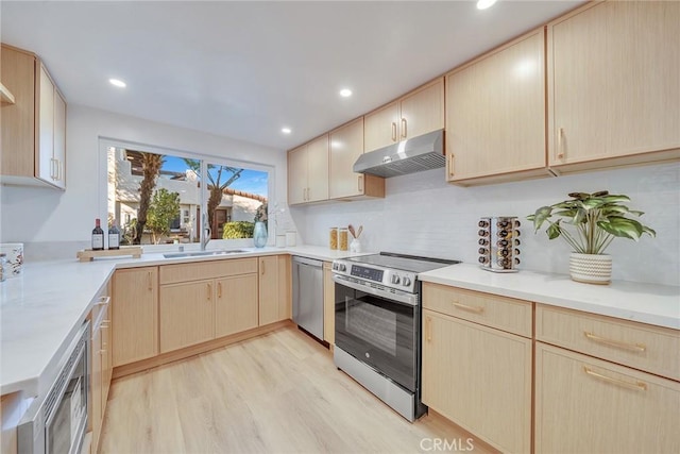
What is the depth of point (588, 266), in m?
1.262
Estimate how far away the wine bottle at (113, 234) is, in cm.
224.4
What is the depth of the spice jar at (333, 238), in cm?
310.6
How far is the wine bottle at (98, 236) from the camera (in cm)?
215.2
